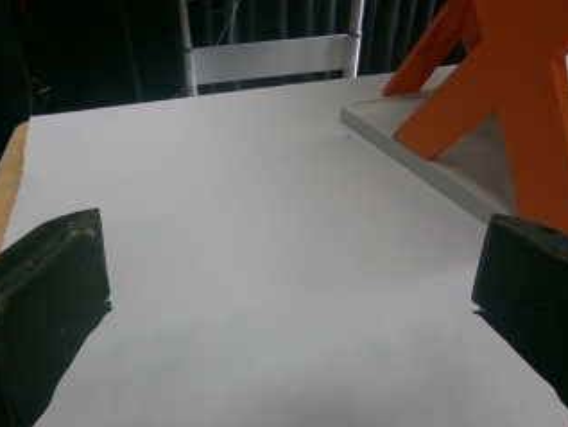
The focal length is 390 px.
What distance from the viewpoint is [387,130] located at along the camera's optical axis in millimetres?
295

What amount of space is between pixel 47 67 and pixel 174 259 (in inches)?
71.93

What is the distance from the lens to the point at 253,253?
0.195m

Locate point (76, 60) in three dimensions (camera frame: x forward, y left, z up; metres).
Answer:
(1.623, 0.906, 0.668)

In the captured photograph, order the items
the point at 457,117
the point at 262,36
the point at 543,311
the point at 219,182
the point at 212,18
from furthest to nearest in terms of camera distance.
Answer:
the point at 262,36
the point at 212,18
the point at 219,182
the point at 457,117
the point at 543,311

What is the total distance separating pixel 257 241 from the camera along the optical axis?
0.666 feet

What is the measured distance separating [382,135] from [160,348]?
21.6 cm

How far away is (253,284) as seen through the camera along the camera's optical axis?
17.8 centimetres

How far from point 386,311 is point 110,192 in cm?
17.9

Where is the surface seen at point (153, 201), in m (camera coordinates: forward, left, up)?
(0.232, 0.080, 0.007)

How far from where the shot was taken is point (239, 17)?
6.866 ft

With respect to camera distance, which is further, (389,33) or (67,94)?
(389,33)

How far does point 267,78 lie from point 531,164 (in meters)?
1.770

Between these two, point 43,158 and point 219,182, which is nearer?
point 219,182

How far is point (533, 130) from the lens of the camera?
0.609 feet

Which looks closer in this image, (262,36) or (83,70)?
(83,70)

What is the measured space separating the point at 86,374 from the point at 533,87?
0.729 feet

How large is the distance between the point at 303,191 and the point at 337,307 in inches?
3.69

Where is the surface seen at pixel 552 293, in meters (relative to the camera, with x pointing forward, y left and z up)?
(0.078, -0.051, -0.015)

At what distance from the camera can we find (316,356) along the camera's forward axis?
14.8 cm

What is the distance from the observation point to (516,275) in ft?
0.283

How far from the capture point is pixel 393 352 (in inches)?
5.93

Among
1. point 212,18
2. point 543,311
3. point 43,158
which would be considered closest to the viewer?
point 543,311
